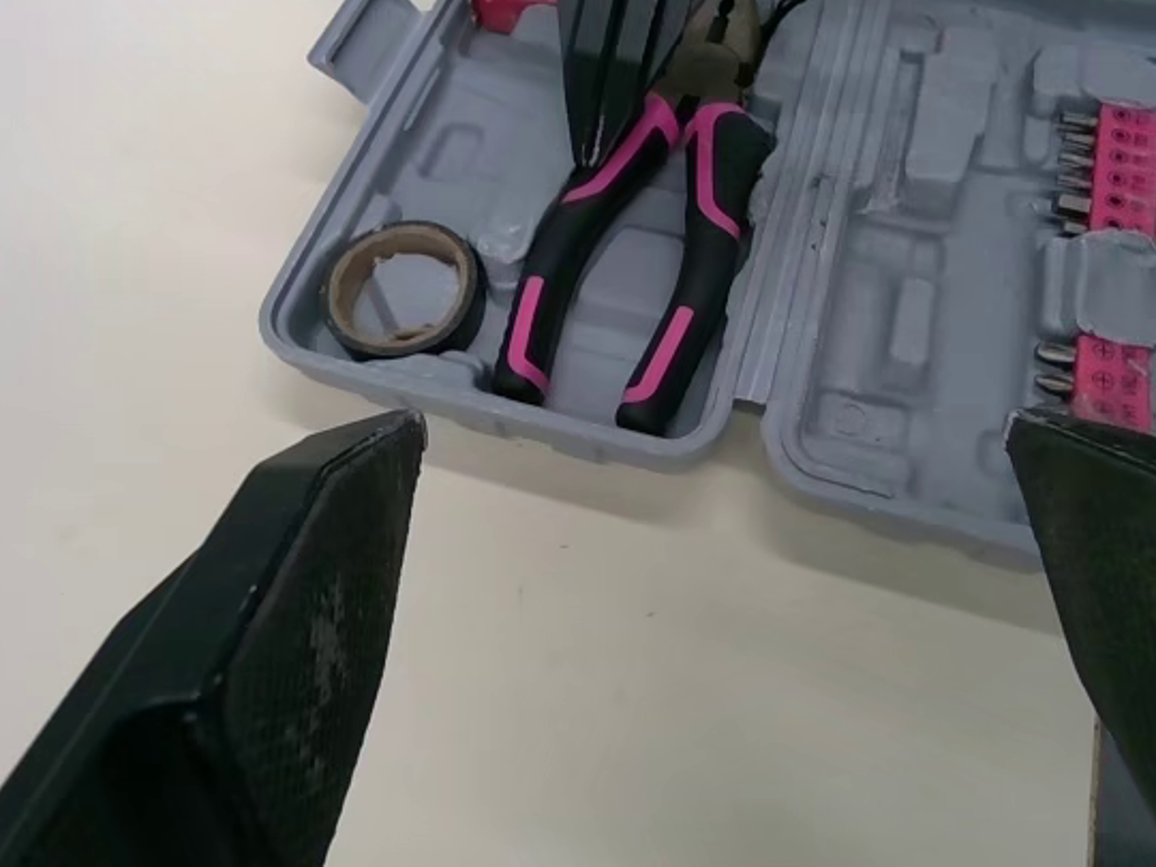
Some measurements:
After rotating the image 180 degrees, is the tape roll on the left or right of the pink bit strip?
right

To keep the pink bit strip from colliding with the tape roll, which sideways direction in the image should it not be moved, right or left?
left

